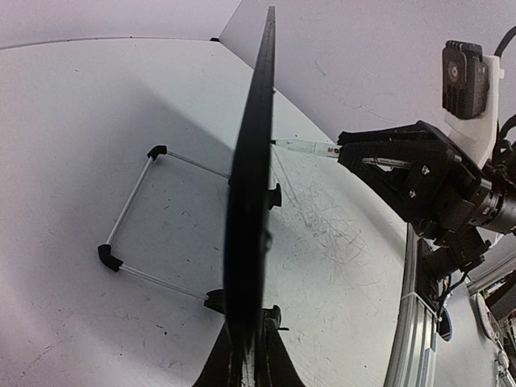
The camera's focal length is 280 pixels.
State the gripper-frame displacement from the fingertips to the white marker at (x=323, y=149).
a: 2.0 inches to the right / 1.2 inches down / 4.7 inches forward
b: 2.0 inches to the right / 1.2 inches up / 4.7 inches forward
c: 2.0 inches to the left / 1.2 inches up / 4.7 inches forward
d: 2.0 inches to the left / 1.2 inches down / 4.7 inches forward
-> b
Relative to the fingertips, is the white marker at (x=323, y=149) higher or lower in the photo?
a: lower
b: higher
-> b
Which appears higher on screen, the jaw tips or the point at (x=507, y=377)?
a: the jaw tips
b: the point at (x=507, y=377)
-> a
